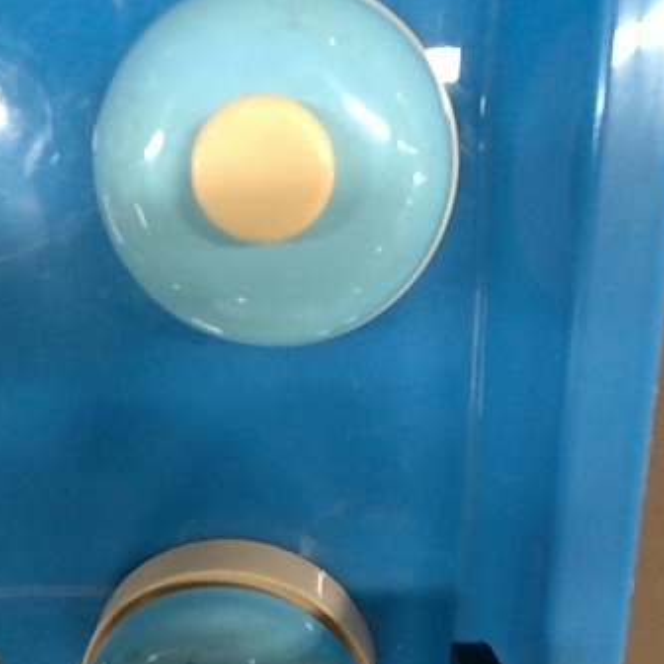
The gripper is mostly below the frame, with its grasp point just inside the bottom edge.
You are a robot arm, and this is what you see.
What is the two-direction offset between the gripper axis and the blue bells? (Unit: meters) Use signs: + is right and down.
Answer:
0.011, -0.098
